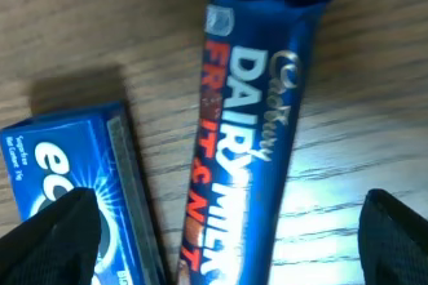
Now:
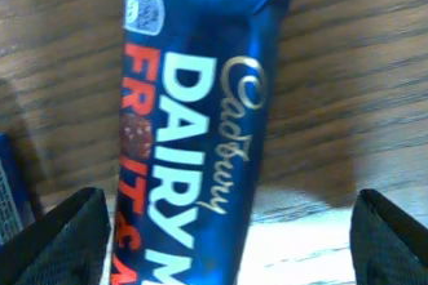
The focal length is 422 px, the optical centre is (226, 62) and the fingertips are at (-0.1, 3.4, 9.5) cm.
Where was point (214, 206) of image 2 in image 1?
[261, 155]
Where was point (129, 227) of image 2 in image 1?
[202, 168]
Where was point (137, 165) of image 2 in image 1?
[210, 124]
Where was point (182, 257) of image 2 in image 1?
[239, 189]
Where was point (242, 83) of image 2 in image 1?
[284, 69]
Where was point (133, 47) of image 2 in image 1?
[211, 43]
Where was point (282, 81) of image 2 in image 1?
[319, 73]
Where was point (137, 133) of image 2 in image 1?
[211, 102]
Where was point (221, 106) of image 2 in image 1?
[269, 84]
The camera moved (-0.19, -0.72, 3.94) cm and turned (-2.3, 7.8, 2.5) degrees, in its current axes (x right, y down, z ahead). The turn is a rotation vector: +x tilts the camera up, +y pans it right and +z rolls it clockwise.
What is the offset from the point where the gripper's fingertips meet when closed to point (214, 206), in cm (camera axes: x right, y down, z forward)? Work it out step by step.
Match in image 1: (261, 155)
Lens distortion: small
Without the rotation = (261, 155) rotated by (2.3, -7.8, -2.5) degrees = (207, 137)
Parallax in y = 137 − 206 = -69 px
Pixels from centre = 137 − 62 = 75 px
Depth = (focal length × move down − pixels from centre × move ahead) / parallax = (422 × (-0.72) − 75 × 3.94) / (-69) = (-303.84 − 295.5) / (-69) = -599.34 / (-69) = 8.7 cm
Right of the camera = (x − centre x) × depth / focal length = (214 − 226) × 8.7 / 422 = -0.2 cm
Down from the camera = (y − centre y) × depth / focal length = (206 − 62) × 8.7 / 422 = 3.0 cm
Offset = (right, down, depth) − fingertips = (-0.2, 3.0, 8.7) − (-0.1, 3.4, 9.5) = (-0.1, -0.4, -0.8) cm
Between the fingers? yes
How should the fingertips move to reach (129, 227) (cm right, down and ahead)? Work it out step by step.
Match in image 1: (202, 168)
Lens distortion: small
Without the rotation = (202, 168) rotated by (2.3, -7.8, -2.5) degrees = (148, 154)
Parallax in y = 154 − 227 = -73 px
Pixels from centre = 154 − 62 = 92 px
Depth = (focal length × move down − pixels from centre × move ahead) / parallax = (422 × (-0.72) − 92 × 3.94) / (-73) = (-303.84 − 362.48) / (-73) = -666.32 / (-73) = 9.1 cm
Right of the camera = (x − centre x) × depth / focal length = (129 − 226) × 9.1 / 422 = -2.1 cm
Down from the camera = (y − centre y) × depth / focal length = (227 − 62) × 9.1 / 422 = 3.6 cm
Offset = (right, down, depth) − fingertips = (-2.1, 3.6, 9.1) − (-0.1, 3.4, 9.5) = (-2.0, 0.2, -0.4) cm
Between the fingers? maybe
